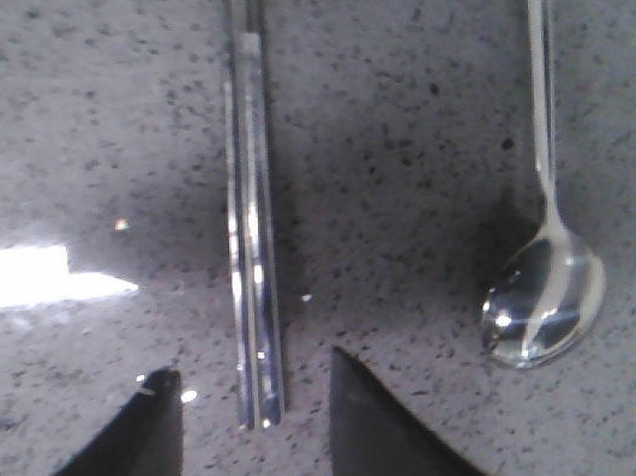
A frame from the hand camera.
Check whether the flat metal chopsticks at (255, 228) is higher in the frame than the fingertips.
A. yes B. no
A.
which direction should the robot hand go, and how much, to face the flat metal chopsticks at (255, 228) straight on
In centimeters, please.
0.2 centimetres to the left and 1.7 centimetres up
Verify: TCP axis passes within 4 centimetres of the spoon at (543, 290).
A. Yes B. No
B.
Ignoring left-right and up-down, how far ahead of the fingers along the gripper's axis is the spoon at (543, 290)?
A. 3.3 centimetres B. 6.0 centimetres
B.
